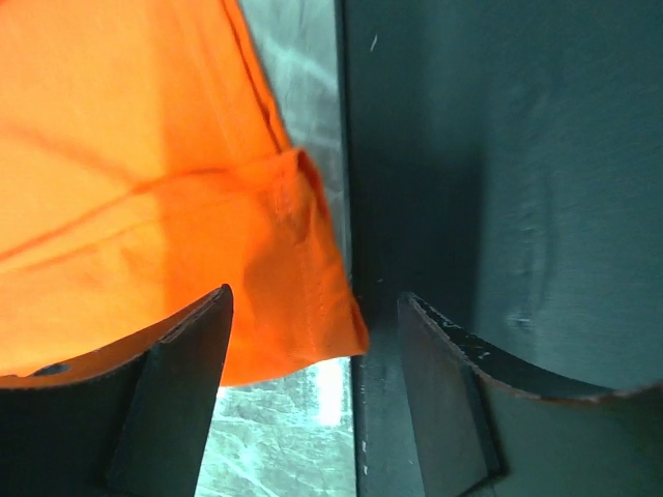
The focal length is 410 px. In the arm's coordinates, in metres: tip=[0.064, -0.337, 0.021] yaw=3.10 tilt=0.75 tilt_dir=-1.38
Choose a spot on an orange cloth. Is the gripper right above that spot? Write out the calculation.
Orange cloth: pixel (155, 183)
Going straight down, the gripper lands at: (318, 294)
Gap right in the image ≈ -0.071 m
Gap up in the image ≈ 0.041 m
Image right, in the arm's axes = (cos(yaw), sin(yaw)) = (cos(3.10), sin(3.10)) = (-0.999, 0.042)
Image up, in the arm's axes = (-sin(yaw), cos(yaw)) = (-0.042, -0.999)
Move = gap right × image right + gap up × image up = -0.071 × (-0.999, 0.042) + 0.041 × (-0.042, -0.999) = (0.069, -0.044) m
Goal = tip + move = (0.064, -0.337) + (0.069, -0.044) = (0.133, -0.381) m
Length of the move = √(0.069² + (-0.044)²) = 0.082 m
Lined up (within 0.02 m)? 0.082 ≥ 0.02, so no
